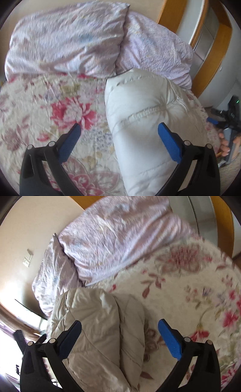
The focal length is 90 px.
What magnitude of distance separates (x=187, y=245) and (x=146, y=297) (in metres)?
0.253

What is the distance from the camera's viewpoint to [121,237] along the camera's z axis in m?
0.291

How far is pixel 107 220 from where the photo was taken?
25.5cm

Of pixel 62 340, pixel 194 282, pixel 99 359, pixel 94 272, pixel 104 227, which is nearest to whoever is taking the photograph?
pixel 62 340

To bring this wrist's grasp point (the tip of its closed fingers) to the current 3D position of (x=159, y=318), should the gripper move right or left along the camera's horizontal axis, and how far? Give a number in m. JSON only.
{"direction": "right", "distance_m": 0.084}

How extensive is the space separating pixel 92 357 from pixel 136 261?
32.7 centimetres

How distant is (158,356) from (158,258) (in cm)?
28.4

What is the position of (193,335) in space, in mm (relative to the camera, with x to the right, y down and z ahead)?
(139, 78, 124)

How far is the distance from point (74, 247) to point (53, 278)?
249mm

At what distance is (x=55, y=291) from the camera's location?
49.3 cm

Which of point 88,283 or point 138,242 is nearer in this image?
point 138,242

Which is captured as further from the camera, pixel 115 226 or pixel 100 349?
pixel 115 226

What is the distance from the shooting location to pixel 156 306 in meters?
0.205

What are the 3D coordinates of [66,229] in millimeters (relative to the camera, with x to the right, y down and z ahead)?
(-267, -321, 320)

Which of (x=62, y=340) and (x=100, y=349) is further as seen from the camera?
(x=100, y=349)

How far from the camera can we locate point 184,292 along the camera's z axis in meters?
0.178

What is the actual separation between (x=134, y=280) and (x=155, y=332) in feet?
0.571

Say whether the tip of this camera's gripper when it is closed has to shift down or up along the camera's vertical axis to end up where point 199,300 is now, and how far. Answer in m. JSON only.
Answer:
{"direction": "up", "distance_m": 0.022}

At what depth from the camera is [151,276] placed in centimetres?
26.1

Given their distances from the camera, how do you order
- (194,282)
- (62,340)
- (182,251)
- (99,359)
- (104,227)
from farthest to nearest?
(104,227)
(182,251)
(194,282)
(99,359)
(62,340)

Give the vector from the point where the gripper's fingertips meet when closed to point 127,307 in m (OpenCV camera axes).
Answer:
(0.013, -0.009, 0.065)

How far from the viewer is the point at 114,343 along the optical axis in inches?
5.47

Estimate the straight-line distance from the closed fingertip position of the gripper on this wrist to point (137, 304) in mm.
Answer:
88

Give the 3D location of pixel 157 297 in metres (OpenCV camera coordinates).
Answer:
(0.091, 0.008, 0.215)

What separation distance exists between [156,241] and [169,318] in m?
0.261

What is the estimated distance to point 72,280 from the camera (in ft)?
1.448

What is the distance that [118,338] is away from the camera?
149mm
